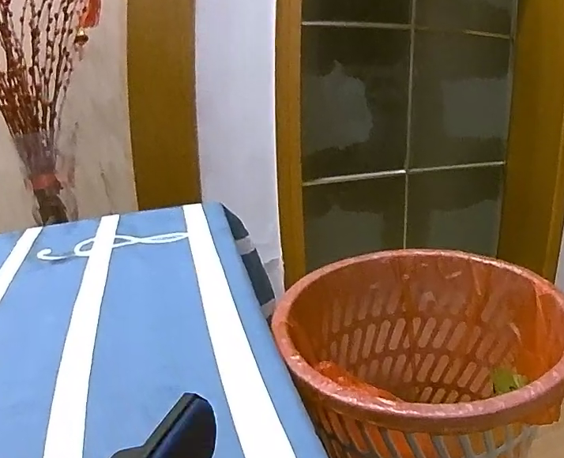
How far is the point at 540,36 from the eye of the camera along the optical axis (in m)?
1.464

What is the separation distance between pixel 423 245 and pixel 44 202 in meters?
1.390

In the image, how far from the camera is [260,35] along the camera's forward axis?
3.710 ft

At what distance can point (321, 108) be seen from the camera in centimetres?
153.6

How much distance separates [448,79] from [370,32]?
1.134 ft

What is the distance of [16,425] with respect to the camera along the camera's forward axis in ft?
0.958

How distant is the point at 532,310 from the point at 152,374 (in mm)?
368

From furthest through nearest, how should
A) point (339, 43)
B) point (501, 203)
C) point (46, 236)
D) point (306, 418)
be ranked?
point (501, 203) → point (339, 43) → point (46, 236) → point (306, 418)

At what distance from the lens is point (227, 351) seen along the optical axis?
1.218 ft

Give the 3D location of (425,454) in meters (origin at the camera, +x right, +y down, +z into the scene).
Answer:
(0.101, 0.172, 0.330)

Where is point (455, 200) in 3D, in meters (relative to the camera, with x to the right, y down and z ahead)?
(0.655, -0.111, 1.773)

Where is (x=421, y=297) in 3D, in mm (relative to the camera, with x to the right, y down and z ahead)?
(161, 80, 549)

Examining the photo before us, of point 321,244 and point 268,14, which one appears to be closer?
point 268,14

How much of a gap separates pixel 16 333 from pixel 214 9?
0.908 meters

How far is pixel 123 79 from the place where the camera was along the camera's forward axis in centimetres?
108.2

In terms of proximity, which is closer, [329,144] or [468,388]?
[468,388]

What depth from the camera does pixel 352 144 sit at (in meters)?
1.605

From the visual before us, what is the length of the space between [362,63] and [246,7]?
0.547 meters

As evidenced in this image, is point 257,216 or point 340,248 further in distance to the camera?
point 340,248

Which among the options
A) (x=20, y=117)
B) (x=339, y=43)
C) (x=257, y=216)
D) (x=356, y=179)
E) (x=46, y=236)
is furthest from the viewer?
(x=356, y=179)

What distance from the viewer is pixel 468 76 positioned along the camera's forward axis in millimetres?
1623

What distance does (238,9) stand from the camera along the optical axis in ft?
3.598

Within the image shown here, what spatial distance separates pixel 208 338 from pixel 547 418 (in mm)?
283
